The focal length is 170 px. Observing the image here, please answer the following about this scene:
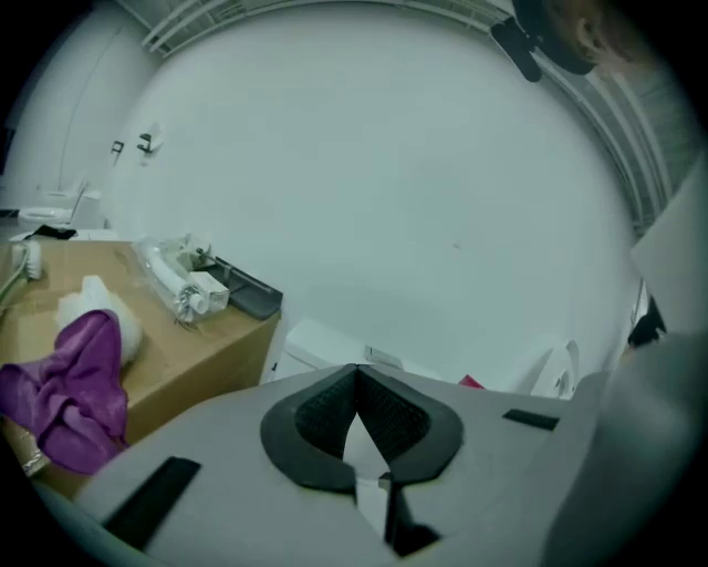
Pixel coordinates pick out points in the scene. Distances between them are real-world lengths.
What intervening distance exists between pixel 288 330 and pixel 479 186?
29.79 inches

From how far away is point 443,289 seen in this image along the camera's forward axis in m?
0.45

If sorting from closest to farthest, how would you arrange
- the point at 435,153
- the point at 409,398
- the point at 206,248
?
the point at 409,398, the point at 435,153, the point at 206,248

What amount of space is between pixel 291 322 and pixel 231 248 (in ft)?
1.05

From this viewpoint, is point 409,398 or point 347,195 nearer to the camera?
point 409,398

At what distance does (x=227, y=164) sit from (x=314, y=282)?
563 millimetres

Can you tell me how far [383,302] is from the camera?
0.47 meters

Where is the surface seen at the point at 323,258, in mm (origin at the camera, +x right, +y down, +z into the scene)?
(-91, -65, 465)

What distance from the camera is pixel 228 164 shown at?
1.481 feet

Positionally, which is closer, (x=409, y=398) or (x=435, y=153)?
(x=409, y=398)

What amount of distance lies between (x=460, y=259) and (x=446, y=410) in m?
0.49

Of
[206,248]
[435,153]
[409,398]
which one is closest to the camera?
[409,398]

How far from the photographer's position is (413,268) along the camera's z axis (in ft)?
1.49

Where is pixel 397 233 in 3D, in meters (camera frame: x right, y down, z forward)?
(0.116, -0.135, 0.446)

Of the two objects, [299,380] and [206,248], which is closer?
[299,380]

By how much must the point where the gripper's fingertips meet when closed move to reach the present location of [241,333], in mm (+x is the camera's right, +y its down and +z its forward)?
(-256, 61, 206)

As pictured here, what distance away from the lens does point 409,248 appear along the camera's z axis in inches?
17.65

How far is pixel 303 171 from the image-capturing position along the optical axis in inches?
17.43

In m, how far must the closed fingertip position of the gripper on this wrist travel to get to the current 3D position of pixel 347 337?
0.27

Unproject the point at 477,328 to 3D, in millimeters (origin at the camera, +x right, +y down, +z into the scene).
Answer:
(387, 149, 455)

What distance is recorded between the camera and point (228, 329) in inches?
12.03

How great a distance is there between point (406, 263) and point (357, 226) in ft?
0.56

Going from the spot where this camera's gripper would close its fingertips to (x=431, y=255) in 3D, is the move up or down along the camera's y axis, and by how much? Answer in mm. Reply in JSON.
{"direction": "up", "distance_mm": 128}

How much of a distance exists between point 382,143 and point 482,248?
0.44m

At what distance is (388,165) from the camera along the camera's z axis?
0.43 m

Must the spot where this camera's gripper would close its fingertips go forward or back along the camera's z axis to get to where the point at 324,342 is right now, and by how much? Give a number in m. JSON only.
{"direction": "forward", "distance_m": 0.199}

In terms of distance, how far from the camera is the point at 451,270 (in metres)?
0.45
